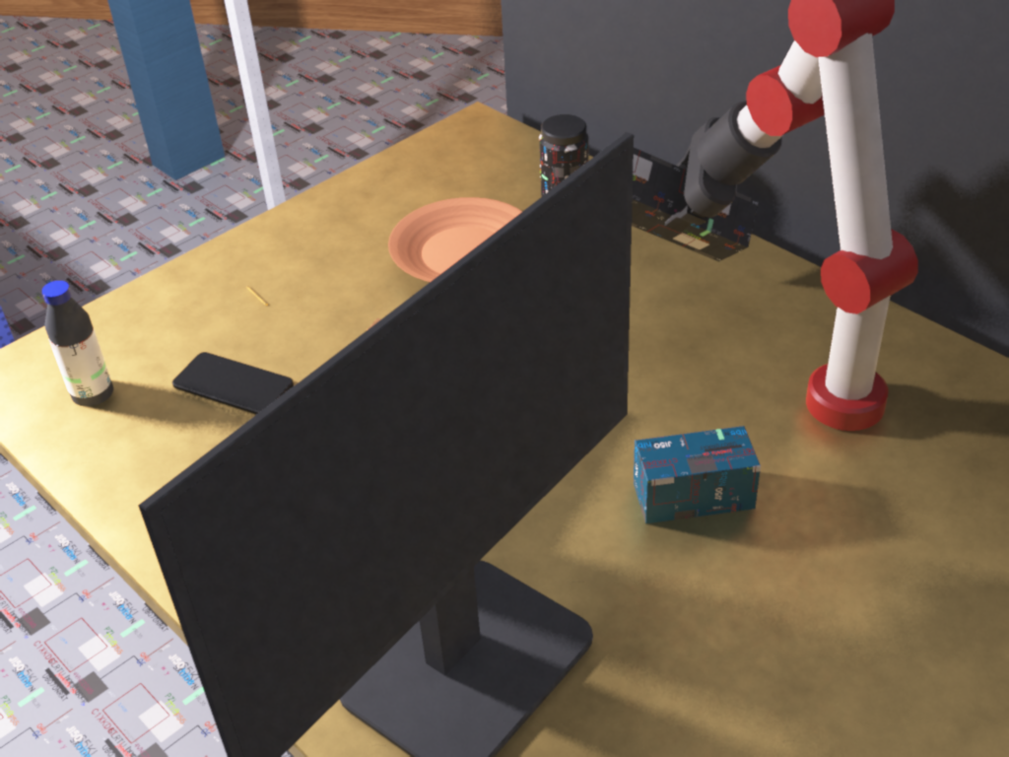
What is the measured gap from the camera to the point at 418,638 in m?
1.26

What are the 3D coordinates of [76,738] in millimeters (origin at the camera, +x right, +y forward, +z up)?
(-763, 2243, -642)

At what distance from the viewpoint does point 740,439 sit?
136.3cm

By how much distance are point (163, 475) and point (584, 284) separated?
61.3 cm

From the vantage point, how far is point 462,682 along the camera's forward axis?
1.22 m

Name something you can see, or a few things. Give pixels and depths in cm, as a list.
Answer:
- bottle (76, 347): 149.6 cm
- phone (232, 382): 156.4 cm

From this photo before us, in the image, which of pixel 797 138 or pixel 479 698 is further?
pixel 797 138

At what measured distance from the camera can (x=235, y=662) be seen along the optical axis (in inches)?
36.11

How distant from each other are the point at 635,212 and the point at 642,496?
39.5 cm

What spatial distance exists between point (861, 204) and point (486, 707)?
0.63m

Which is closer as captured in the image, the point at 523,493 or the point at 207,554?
the point at 207,554

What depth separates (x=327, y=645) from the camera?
1008 millimetres

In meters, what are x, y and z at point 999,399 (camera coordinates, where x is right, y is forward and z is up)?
(0.585, 1.488, -0.025)

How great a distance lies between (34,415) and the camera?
1.55 meters

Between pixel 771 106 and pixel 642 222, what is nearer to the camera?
pixel 771 106

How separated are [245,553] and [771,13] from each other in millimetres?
1105

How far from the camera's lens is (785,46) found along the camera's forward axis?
5.415 ft

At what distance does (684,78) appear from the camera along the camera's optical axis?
1812 millimetres
